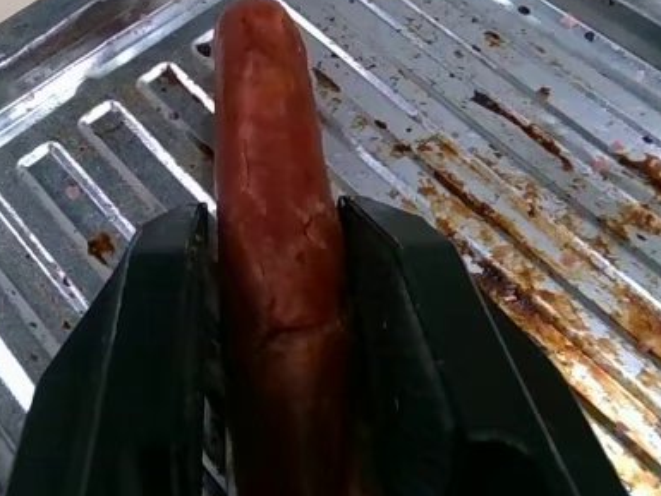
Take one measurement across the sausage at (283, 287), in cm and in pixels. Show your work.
Real size: about 1.6 cm
Edge pixels: (221, 291), (344, 284)
Size in pixels = sqrt((344 - 221)^2 + (291 - 284)^2) = 123 px
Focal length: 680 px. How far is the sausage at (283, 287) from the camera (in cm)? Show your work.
Depth = focal length * real size / size in pixels = 680 * 1.6 / 123 = 8.8 cm
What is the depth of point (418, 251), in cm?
7.7
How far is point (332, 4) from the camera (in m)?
0.141
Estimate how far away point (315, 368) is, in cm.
7.8
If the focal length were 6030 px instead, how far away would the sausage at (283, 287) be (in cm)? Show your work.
Depth = focal length * real size / size in pixels = 6030 * 1.6 / 123 = 78.4 cm
